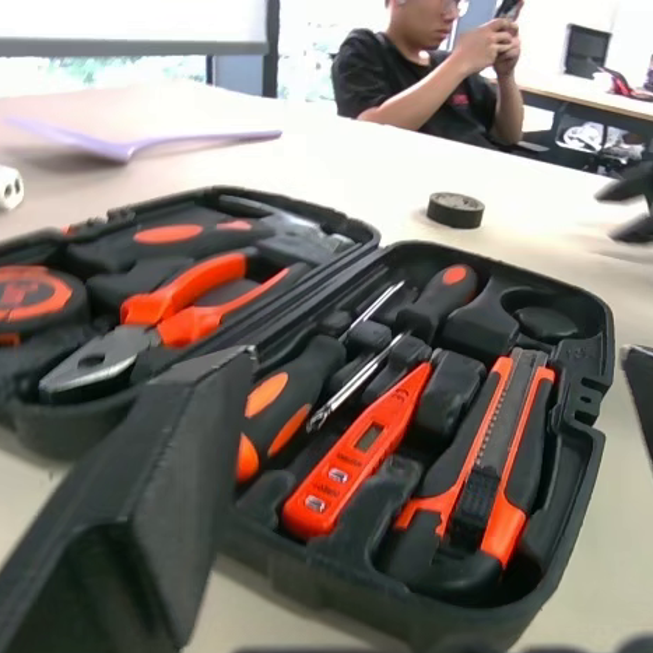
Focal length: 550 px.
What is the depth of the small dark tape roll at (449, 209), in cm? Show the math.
True size ~ 4.6 cm
Edge pixels: (430, 205), (482, 216)
Size in the image = sqrt((482 - 430)**2 + (216 - 205)**2) = 53 px
Depth = focal length * true size / size in the image = 550 * 4.6 / 53 = 47.7 cm
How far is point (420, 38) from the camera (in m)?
1.216
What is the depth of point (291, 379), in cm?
21.7
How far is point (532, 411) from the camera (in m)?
0.227
